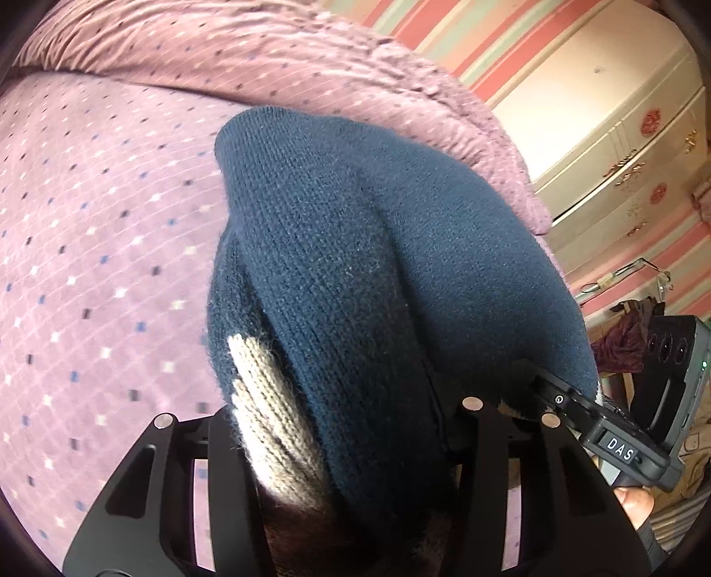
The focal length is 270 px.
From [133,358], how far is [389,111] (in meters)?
0.488

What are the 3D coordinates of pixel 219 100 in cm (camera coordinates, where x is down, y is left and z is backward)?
(-27.8, 20.5, -30.7)

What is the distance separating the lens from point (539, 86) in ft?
2.986

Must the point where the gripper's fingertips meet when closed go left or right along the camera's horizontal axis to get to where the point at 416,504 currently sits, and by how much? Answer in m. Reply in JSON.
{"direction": "right", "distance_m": 0.017}

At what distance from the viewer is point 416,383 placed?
0.077 m

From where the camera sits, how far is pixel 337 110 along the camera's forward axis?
0.373m

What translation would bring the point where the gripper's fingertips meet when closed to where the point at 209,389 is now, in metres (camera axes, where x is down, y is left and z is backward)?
(0.039, 0.102, -0.033)

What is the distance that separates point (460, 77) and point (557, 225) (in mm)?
970

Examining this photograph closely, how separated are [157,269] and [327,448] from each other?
0.198 meters

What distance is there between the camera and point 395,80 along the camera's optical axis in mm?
435

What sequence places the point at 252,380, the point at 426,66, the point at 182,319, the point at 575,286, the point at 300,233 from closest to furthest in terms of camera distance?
the point at 252,380
the point at 300,233
the point at 182,319
the point at 426,66
the point at 575,286

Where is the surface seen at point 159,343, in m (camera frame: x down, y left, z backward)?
(0.042, 0.140, -0.157)

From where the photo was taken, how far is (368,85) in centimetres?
37.8

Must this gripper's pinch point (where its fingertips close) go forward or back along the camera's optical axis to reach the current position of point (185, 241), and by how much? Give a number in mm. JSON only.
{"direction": "forward", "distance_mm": 71}

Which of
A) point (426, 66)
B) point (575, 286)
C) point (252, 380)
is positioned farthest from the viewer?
point (575, 286)

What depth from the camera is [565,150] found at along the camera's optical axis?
822mm

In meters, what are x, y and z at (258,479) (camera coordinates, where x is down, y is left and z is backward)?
(0.050, 0.025, -0.054)

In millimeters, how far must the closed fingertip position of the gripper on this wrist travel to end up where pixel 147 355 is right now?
148

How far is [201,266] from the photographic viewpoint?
0.201 m

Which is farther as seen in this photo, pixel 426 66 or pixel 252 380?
pixel 426 66

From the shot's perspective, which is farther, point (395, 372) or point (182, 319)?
point (182, 319)

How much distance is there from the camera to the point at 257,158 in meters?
0.113

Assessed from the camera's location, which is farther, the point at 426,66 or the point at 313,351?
the point at 426,66

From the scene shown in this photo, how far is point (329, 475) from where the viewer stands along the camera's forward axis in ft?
0.200

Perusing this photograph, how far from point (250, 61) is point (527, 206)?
0.790 meters

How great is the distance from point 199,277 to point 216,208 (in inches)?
2.96

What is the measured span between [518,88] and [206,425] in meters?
1.778
